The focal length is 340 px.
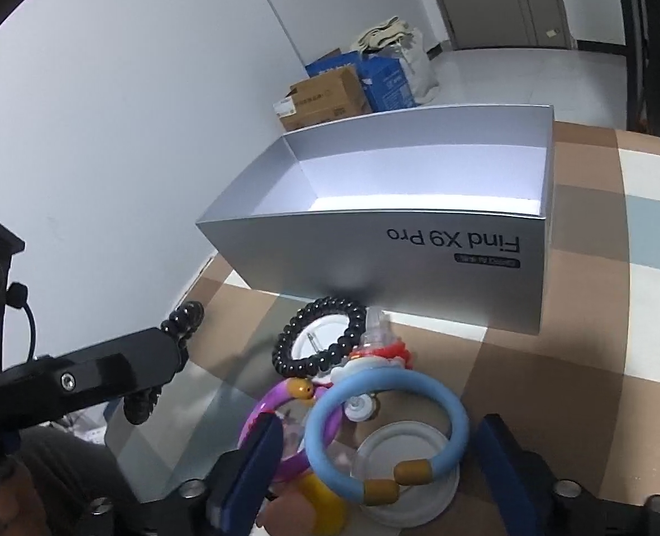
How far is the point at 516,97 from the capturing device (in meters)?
1.176

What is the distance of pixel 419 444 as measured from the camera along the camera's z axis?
11.2 centimetres

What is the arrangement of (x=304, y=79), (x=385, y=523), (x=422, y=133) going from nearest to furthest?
(x=385, y=523)
(x=422, y=133)
(x=304, y=79)

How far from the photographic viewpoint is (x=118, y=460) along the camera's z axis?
0.599 feet

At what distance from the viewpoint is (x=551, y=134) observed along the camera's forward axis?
11.2 centimetres

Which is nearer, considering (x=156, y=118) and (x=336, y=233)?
(x=336, y=233)

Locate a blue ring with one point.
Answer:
(451, 415)

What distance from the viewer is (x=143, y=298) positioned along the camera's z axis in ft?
2.964

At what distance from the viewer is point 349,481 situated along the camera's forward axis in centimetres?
9.1

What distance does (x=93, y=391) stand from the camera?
87 mm

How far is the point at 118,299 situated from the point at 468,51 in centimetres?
240.0

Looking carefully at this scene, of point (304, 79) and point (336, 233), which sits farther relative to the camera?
point (304, 79)

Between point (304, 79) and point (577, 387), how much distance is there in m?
1.387

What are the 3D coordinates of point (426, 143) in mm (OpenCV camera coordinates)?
(54, -75, 189)

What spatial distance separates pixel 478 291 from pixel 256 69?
1.224m

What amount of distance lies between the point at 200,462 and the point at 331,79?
1.099 meters

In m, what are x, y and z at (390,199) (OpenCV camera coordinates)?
(0.039, -0.047, 0.229)

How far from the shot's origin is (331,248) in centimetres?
14.8
